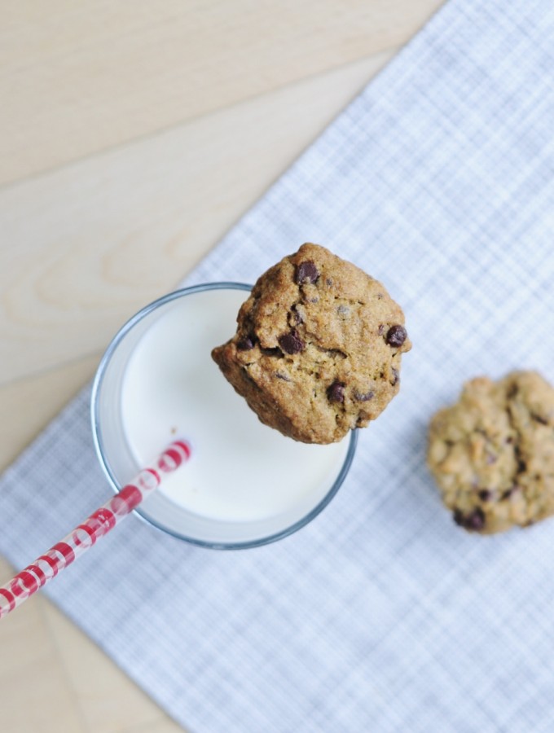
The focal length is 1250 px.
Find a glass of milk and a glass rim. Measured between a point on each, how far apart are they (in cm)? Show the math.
Glass of milk: pixel (213, 424), depth: about 37.7 cm
Glass rim: pixel (110, 471), depth: about 37.4 cm
Gap in the image plane: about 3.4 cm
Depth gap = 37.7 - 37.4 = 0.3 cm
Total distance = sqrt(gap in the image plane^2 + depth gap^2) = sqrt(3.4^2 + 0.3^2) = 3.4 cm
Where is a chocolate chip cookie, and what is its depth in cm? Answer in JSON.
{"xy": [316, 348], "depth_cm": 33.8}
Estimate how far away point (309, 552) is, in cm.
41.9
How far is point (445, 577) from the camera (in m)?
0.422
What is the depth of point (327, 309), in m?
0.337
